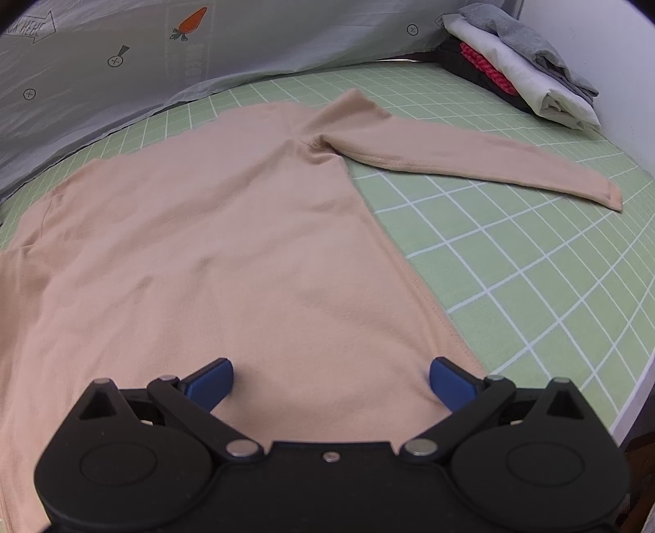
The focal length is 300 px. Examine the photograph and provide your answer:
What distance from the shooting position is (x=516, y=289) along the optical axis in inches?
7.20

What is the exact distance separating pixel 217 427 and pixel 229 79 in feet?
1.810

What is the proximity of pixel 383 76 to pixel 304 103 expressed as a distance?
20.3 cm

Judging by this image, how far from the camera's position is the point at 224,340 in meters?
0.160

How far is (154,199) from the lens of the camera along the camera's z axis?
9.43 inches

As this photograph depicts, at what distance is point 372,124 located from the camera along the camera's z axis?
31.1 centimetres

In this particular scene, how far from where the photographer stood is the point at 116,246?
203 millimetres

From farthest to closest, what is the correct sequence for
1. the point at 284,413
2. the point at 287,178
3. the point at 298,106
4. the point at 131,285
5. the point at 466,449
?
the point at 298,106 → the point at 287,178 → the point at 131,285 → the point at 284,413 → the point at 466,449

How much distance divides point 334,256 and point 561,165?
0.337 m

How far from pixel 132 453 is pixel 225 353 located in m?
0.113

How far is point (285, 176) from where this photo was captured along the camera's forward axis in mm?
246

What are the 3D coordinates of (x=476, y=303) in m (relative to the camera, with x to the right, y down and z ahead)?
(0.089, 0.012, 0.177)

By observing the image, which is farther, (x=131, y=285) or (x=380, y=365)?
(x=131, y=285)

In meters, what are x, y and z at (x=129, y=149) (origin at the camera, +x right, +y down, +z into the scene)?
(-0.288, -0.189, 0.326)

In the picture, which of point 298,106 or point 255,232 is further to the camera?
point 298,106

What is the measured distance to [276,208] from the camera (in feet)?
0.728

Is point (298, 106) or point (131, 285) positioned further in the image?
point (298, 106)

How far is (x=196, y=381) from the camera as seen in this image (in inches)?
3.74

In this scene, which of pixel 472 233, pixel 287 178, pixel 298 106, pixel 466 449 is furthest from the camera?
pixel 298 106

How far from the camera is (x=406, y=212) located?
0.742 ft

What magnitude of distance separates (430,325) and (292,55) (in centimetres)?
52.6

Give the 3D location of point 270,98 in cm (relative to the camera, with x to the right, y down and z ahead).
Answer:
(-9.5, -27.4, 38.5)

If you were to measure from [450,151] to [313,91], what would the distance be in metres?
0.244
